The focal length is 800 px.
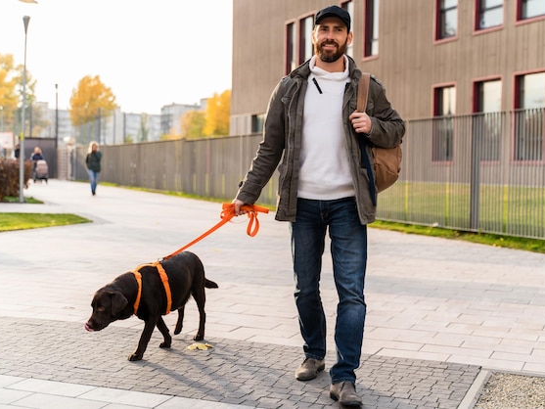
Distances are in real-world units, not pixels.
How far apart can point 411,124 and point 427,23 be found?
29.5 ft

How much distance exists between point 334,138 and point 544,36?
17.5 meters

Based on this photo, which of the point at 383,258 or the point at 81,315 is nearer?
the point at 81,315

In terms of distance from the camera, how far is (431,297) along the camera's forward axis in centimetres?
793

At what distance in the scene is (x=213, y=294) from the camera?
7895 millimetres

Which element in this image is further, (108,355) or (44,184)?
(44,184)

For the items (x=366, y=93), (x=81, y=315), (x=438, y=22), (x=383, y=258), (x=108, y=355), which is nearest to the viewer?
(x=366, y=93)

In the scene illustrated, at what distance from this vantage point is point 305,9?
29.0m

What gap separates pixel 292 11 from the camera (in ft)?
98.6

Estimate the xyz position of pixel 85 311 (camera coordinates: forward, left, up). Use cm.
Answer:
(684, 159, -91)

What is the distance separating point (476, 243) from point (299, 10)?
58.8ft

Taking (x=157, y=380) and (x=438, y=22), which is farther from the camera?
(x=438, y=22)

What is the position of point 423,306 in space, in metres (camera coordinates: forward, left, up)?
(7.42, -1.39, -0.94)

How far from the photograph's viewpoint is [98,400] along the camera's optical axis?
4303 mm

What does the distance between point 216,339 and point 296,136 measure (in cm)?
199

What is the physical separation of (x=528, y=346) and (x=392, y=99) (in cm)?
2019

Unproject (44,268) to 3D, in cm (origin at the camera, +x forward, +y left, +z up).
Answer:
(948, 268, -75)

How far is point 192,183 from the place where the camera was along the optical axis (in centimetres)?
2739

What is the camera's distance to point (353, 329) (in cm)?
445

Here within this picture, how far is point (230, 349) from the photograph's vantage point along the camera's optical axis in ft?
18.3

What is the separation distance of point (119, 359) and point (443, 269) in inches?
229

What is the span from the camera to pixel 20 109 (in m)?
71.2

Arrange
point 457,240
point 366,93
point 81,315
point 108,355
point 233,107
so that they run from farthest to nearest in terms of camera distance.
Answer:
point 233,107 → point 457,240 → point 81,315 → point 108,355 → point 366,93
